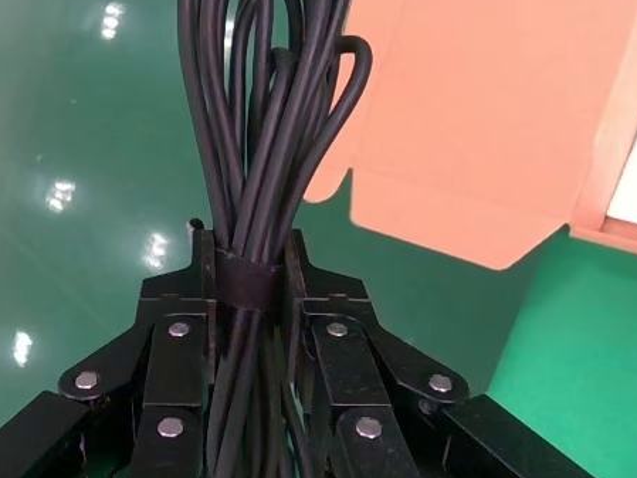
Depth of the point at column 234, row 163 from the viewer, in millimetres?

approx. 149 mm

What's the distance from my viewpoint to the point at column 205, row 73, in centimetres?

approx. 14.5 cm

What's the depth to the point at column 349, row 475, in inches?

approx. 3.5 in

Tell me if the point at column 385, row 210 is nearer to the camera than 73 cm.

yep

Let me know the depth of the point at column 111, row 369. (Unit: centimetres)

approx. 10.7 cm

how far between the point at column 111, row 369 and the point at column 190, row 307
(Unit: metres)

approx. 0.026 m

